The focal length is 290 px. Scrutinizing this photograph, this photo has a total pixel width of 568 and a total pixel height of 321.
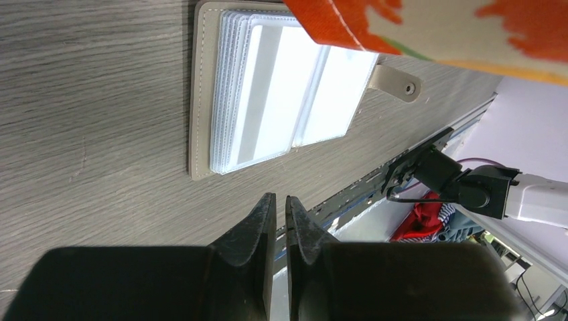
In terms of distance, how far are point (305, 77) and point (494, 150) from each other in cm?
72.1

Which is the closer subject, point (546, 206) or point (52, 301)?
point (52, 301)

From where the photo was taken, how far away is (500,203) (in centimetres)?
41.0

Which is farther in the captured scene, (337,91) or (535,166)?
(535,166)

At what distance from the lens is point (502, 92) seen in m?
0.642

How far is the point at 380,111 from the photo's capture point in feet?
1.010

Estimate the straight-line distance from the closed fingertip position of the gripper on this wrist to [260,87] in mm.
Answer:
62

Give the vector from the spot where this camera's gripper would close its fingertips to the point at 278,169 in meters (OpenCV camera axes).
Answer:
(-0.002, -0.012, 0.098)

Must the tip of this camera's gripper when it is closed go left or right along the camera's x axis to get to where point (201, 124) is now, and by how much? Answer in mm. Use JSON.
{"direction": "left", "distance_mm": 43}

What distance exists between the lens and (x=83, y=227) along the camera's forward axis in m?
0.155

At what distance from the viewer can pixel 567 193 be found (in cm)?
36.8

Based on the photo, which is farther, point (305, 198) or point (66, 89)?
point (305, 198)

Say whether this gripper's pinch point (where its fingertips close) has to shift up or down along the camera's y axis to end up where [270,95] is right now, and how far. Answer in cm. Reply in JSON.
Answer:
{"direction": "up", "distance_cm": 5.7}

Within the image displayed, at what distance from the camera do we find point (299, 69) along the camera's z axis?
0.173 m

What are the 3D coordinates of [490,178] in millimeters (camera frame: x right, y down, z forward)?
(301, 23, 417)

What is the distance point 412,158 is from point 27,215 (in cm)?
48.0

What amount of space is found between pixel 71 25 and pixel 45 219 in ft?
0.306

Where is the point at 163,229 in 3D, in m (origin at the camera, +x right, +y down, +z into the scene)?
(-0.083, 0.046, 0.198)

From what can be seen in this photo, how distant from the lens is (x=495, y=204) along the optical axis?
0.415 meters

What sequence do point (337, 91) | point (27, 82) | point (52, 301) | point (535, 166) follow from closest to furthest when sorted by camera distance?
point (52, 301) → point (27, 82) → point (337, 91) → point (535, 166)

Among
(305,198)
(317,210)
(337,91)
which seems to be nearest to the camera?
(337,91)

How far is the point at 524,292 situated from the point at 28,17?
1.146 metres

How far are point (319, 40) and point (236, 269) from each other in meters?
0.049

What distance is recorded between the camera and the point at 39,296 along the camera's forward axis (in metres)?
0.030

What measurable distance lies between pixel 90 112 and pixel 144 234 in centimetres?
9.7

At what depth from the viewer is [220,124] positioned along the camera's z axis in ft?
0.539

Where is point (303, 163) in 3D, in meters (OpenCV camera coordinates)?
(0.018, 0.001, 0.268)
